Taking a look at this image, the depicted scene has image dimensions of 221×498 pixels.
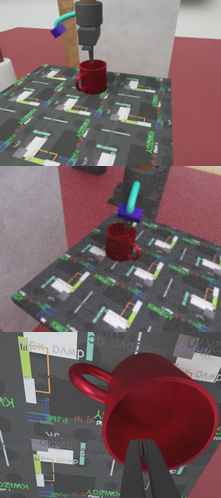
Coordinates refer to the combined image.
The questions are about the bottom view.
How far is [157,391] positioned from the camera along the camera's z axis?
7.38 inches

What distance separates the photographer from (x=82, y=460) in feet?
0.827

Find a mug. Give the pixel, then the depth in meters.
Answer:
[151, 408], 0.198 meters

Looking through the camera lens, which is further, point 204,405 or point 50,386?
point 50,386

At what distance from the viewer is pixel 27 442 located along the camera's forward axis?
0.237 metres

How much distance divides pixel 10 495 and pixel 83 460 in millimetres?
160

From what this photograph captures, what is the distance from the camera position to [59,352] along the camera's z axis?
0.174 metres

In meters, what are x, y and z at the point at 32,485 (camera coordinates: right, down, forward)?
(-0.130, 0.119, 0.284)

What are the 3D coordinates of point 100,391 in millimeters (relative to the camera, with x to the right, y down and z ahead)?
(-7, -16, 116)

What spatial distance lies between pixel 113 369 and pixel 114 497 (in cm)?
23.3

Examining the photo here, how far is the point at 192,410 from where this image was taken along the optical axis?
0.149m

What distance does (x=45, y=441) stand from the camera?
0.235m

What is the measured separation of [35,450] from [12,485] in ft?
0.315

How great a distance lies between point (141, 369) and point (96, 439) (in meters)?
0.137

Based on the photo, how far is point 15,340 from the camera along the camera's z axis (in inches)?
6.69

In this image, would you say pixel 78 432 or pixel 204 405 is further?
pixel 78 432

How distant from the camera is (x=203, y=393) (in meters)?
0.102

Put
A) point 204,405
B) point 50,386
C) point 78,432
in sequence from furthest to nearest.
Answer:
point 78,432 > point 50,386 > point 204,405
